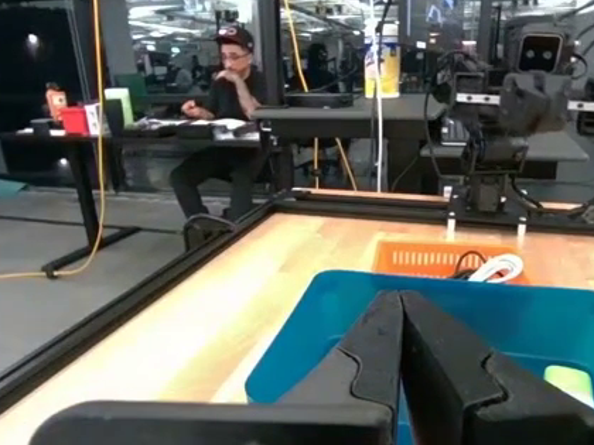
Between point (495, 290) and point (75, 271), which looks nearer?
point (495, 290)

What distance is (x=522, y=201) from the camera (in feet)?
2.36

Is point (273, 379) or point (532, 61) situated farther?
point (532, 61)

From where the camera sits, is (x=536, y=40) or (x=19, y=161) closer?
(x=536, y=40)

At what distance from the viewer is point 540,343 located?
378 mm

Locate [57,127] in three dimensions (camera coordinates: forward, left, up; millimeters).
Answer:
(2649, 1298, 516)

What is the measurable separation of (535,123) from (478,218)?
0.25 metres

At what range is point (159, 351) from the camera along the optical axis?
43.4 cm

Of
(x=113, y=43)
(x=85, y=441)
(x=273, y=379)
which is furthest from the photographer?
(x=113, y=43)

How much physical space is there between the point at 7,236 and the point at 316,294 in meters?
3.75

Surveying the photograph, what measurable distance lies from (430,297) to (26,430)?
33.1cm

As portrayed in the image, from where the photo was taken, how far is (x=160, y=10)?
147.68 inches

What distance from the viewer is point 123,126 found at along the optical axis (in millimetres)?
2437

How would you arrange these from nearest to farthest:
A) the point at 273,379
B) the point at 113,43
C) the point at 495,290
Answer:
the point at 273,379, the point at 495,290, the point at 113,43

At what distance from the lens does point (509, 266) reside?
45.3 cm

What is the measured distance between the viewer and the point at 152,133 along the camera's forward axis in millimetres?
2335

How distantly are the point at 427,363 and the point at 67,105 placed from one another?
3.13 m

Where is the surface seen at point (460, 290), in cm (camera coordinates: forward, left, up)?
(39.0, -14.4, -6.0)

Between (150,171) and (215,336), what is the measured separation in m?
4.01

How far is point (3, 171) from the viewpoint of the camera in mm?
4626

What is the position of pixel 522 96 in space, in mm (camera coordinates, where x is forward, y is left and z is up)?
(471, -243, 136)

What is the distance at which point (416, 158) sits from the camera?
1.06 m

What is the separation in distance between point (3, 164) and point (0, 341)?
9.990ft
